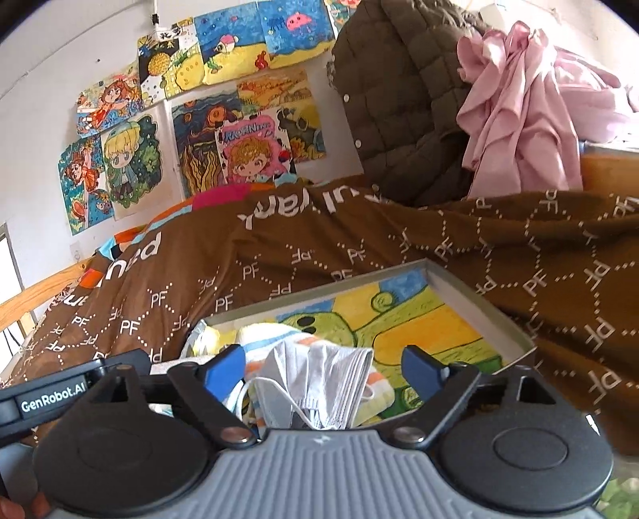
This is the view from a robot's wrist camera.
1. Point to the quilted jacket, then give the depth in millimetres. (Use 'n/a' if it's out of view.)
[399, 100], 607mm
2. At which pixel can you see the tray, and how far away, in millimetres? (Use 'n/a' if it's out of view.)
[479, 308], 294mm
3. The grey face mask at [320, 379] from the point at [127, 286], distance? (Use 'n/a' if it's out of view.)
About 468mm
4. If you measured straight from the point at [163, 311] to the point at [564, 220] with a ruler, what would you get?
About 594mm
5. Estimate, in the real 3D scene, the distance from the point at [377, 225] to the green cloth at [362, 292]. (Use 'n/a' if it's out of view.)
n/a
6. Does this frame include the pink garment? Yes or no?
Yes
